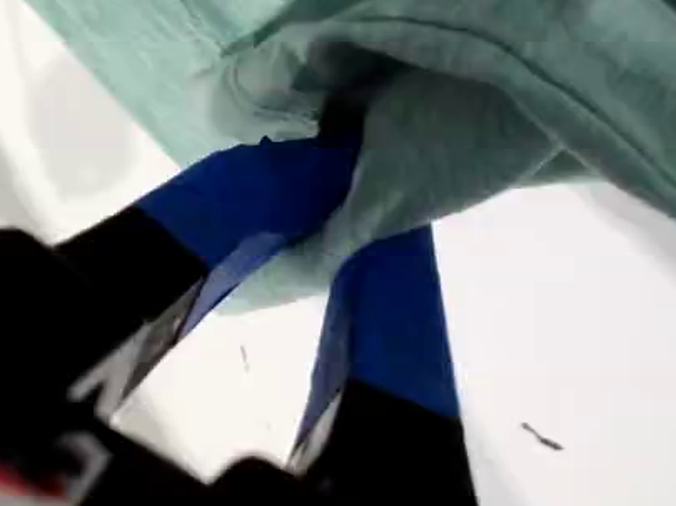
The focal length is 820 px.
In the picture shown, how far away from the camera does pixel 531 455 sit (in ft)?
0.782

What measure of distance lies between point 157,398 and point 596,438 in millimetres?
211

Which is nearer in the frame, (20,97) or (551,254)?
(551,254)

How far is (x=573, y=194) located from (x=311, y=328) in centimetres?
11.9

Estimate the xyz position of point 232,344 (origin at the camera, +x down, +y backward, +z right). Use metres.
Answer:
(0.034, -0.312, -0.040)

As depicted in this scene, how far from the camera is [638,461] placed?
0.214 meters

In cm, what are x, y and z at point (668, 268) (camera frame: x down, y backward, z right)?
(0.3, -18.0, 7.3)

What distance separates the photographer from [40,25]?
0.284 m

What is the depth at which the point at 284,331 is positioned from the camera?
0.943 ft

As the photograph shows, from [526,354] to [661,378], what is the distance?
3.5cm

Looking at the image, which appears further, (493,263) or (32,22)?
(32,22)

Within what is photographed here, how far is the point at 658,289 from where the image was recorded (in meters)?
0.184

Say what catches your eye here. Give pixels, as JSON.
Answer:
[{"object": "t-shirt", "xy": [544, 70]}]

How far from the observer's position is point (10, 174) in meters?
0.350

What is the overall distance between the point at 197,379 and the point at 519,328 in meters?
0.167

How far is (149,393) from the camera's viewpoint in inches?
14.59

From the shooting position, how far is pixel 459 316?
8.92 inches
